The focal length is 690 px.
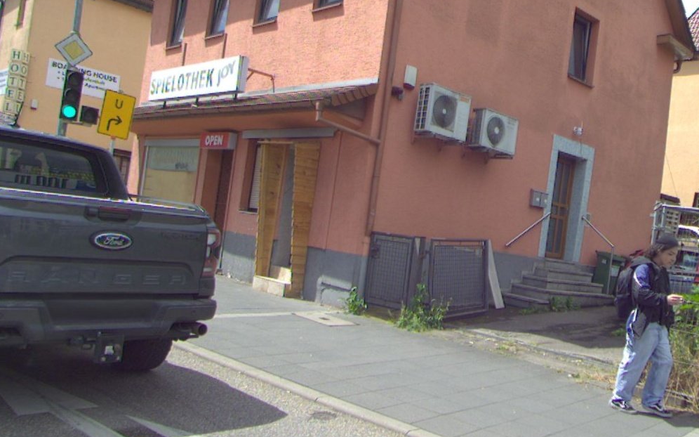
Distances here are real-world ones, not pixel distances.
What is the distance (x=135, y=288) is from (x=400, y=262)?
266 inches

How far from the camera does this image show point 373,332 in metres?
9.09

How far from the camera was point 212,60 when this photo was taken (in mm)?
15615

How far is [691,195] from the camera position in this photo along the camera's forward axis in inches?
1242

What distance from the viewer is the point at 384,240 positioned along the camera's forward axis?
35.9 ft

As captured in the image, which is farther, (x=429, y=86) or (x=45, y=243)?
(x=429, y=86)

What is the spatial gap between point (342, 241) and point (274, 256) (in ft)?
6.39

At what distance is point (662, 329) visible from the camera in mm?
6039

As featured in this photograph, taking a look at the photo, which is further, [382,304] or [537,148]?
[537,148]

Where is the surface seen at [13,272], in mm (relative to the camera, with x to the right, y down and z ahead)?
(-1797, 291, 4201)

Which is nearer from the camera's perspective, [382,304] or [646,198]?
[382,304]

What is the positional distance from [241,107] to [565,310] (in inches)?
261

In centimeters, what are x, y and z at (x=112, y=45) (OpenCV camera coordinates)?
(-905, -653, 2962)

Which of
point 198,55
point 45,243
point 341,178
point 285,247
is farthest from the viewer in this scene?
point 198,55

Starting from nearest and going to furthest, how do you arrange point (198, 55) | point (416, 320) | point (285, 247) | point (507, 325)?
point (416, 320) < point (507, 325) < point (285, 247) < point (198, 55)

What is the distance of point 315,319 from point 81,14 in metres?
23.1

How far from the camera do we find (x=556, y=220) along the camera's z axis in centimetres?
1391

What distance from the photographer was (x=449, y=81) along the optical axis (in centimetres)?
1160

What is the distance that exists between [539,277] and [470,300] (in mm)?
1694

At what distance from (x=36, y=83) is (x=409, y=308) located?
22708 mm

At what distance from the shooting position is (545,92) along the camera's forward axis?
42.8 feet

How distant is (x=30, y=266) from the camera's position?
4.22 meters

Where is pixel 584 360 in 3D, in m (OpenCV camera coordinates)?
(2.90, 1.70, 8.17)
